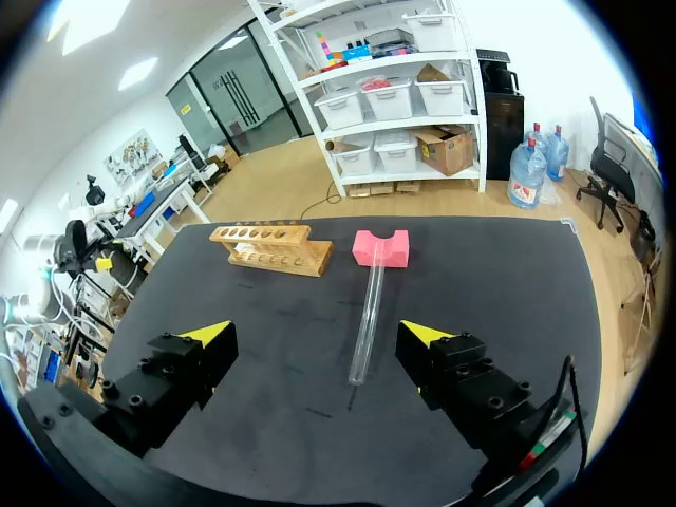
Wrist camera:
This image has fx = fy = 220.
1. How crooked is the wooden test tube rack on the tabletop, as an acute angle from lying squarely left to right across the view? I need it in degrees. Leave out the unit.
15
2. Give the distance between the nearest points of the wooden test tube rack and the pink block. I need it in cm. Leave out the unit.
5
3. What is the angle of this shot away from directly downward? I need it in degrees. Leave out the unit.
44
